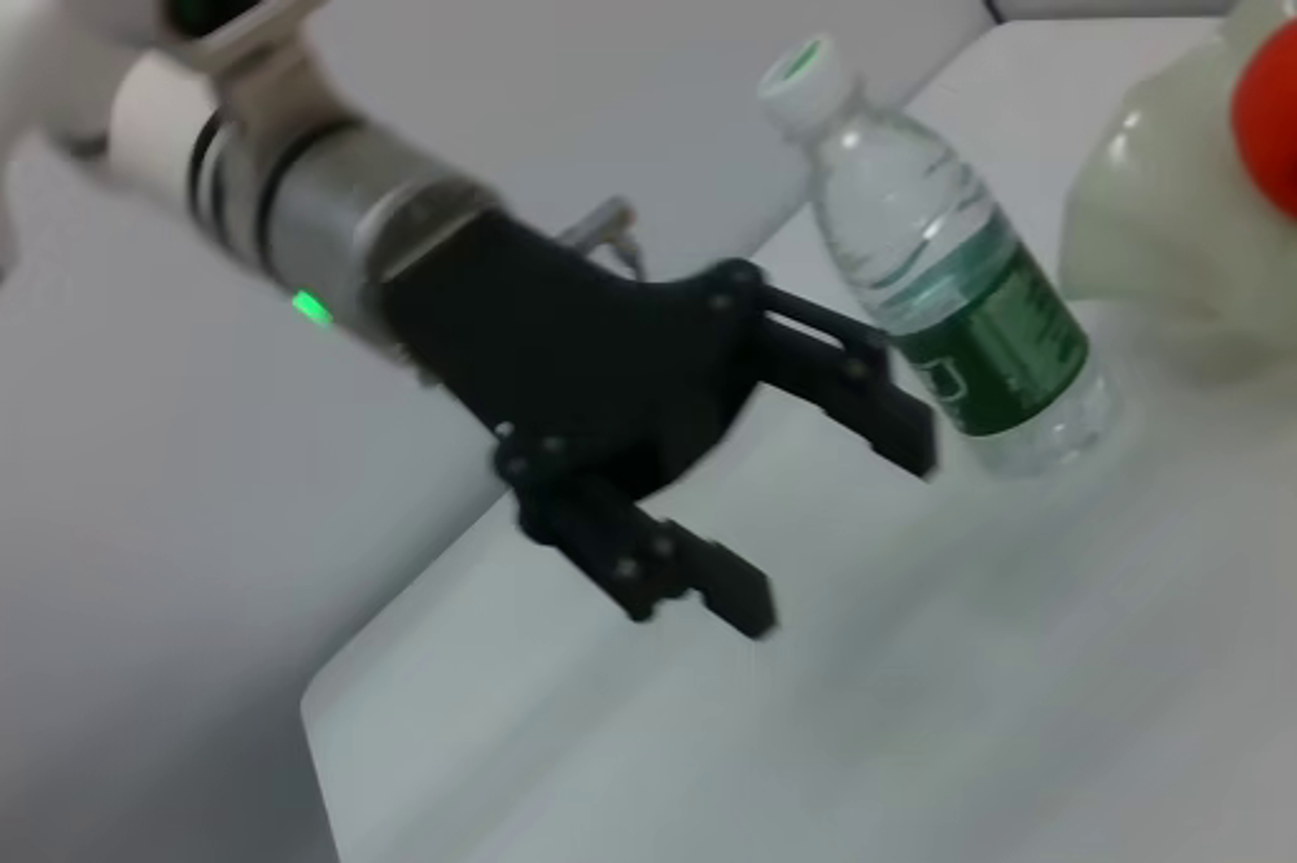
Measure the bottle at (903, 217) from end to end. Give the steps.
Actual span ~ 17.8 cm
Edges: (792, 54), (1066, 454)
Span in the image = sqrt((1066 - 792)**2 + (454 - 54)**2) = 485 px
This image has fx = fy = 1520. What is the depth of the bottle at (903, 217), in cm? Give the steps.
Depth = focal length * actual span / span in the image = 1520 * 17.8 / 485 = 55.8 cm
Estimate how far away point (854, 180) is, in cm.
53.0
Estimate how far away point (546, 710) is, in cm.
71.9
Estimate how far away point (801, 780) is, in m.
0.555
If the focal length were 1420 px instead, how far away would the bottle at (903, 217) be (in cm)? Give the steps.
Depth = focal length * actual span / span in the image = 1420 * 17.8 / 485 = 52.1 cm
